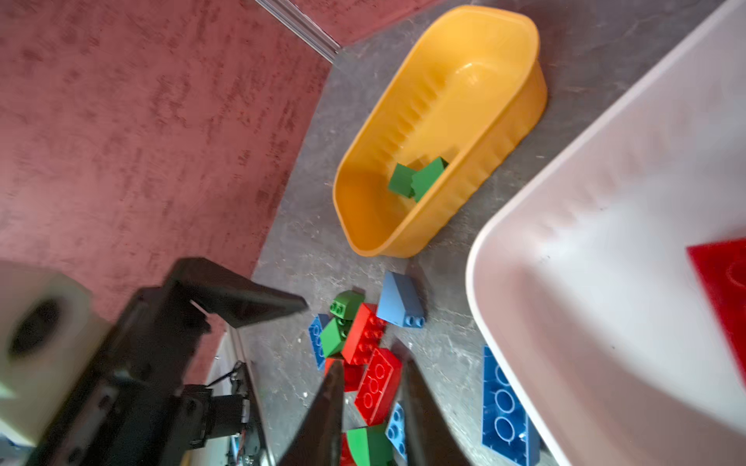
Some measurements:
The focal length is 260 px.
Query: Identify which of the blue brick @ (319, 322) and the blue lego @ (400, 308) is closer to the gripper's fingertips.
Result: The blue lego.
Query: Is the white container @ (599, 326) on the right-hand or left-hand side of the blue lego @ (400, 308) in this picture?
Result: Right.
Query: Is the gripper's fingertip position short of the white container @ (599, 326) after moving 4 centimetres forward?
Result: Yes.
